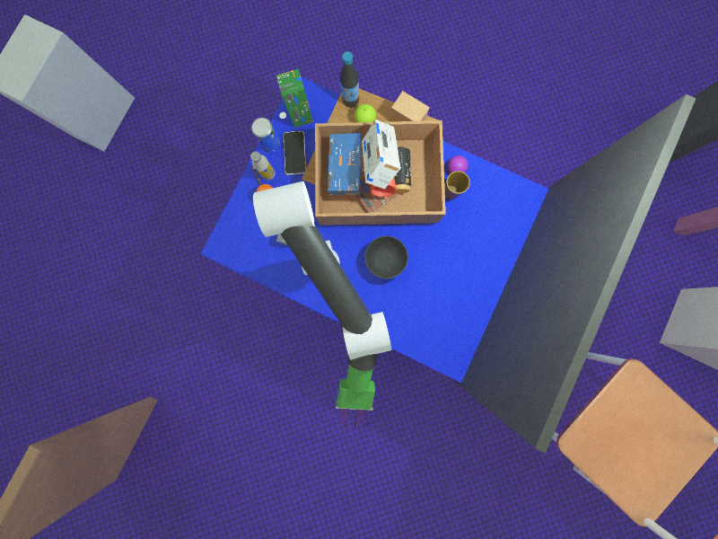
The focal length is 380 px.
Operator: In terms of depth, which comes first from the camera: the spot at column 492, row 437 or the box near column 345, row 163?
Robot: The box near column 345, row 163.
Operator: Say which is more distant from the camera: the spot at column 209, row 211 or the cup near column 456, row 184.
Robot: The spot at column 209, row 211.
Operator: Of the two, the phone near column 294, row 153 and the spot at column 309, row 268, which is closest to the camera?
Robot: The spot at column 309, row 268.
Operator: What is the depth value of the spot at column 318, row 446? A rough figure will do. Don't use digits.
Robot: One hundred eighty-three centimetres.
Operator: How far away does the spot at column 288, row 96 sit from the point where this was shot? A rough figure will do. Don't use digits.
Robot: One hundred fifteen centimetres.
Operator: Are the camera and the spot at column 293, row 187 separated by more than 150 centimetres?
Robot: No.
Operator: Please compute the straight-line distance between the phone near column 294, row 153 and the cup near column 456, row 184. A rough figure will do. Don't use digits.
Robot: Fifty-six centimetres.
